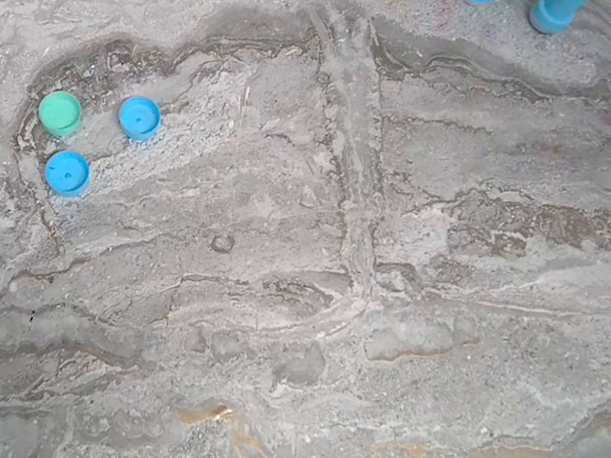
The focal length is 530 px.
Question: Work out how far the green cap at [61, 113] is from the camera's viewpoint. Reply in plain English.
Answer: From the viewpoint of this photo, the green cap at [61, 113] is 0.308 m away.

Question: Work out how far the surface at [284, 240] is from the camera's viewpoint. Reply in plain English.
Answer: From the viewpoint of this photo, the surface at [284, 240] is 0.333 m away.

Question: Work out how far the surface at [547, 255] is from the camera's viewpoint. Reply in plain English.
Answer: From the viewpoint of this photo, the surface at [547, 255] is 0.387 m away.

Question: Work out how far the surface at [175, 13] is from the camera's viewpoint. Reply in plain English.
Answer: From the viewpoint of this photo, the surface at [175, 13] is 0.365 m away.

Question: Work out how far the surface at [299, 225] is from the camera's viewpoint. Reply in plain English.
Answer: From the viewpoint of this photo, the surface at [299, 225] is 0.339 m away.

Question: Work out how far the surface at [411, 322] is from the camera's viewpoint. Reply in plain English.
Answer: From the viewpoint of this photo, the surface at [411, 322] is 0.341 m away.

